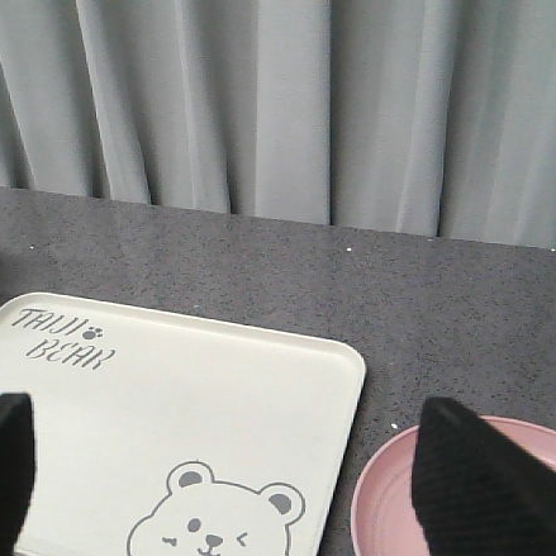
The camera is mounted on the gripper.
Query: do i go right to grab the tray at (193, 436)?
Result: no
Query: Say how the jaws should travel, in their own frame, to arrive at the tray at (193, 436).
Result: left 2.7 centimeters / down 22.3 centimeters / forward 32.7 centimeters
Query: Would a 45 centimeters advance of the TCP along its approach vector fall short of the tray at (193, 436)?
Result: no
